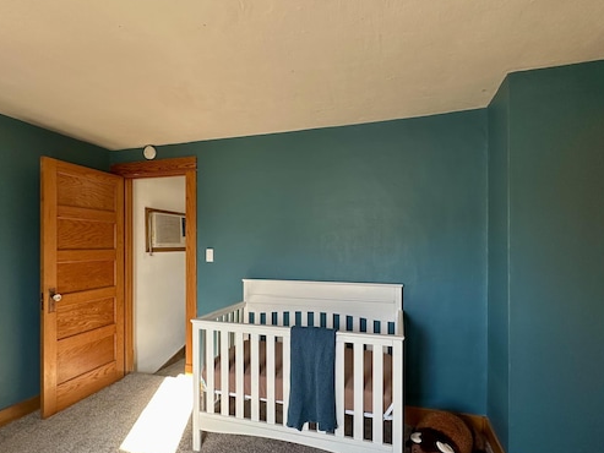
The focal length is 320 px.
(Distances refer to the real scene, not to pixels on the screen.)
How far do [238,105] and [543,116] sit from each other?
1.77 m

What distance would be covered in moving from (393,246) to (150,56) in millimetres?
1891

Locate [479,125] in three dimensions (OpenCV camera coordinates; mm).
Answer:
(1225, -688, 2249)

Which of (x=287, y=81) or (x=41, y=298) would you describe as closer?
(x=287, y=81)

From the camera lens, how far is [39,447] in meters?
1.92

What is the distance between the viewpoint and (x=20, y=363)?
2361 mm

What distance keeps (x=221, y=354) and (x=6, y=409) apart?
5.58 ft

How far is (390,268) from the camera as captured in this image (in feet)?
7.87

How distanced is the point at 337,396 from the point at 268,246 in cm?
135

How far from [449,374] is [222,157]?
2.50 meters

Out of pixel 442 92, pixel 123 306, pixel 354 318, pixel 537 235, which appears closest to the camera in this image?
pixel 537 235

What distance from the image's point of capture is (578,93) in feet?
5.42

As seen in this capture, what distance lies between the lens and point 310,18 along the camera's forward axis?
1.35m

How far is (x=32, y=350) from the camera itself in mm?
2452

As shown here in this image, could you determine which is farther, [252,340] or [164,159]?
[164,159]

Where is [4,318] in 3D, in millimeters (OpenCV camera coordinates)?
(-2125, 667, 2278)

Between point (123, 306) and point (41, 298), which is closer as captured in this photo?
point (41, 298)

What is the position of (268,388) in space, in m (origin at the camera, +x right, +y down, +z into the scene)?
(-0.19, 0.95, 1.81)

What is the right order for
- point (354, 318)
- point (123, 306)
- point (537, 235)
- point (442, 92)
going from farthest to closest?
point (123, 306), point (354, 318), point (442, 92), point (537, 235)

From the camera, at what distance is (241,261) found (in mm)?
2782

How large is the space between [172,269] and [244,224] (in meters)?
1.51

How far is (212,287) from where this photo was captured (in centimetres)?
285

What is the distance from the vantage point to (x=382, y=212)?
7.98 ft
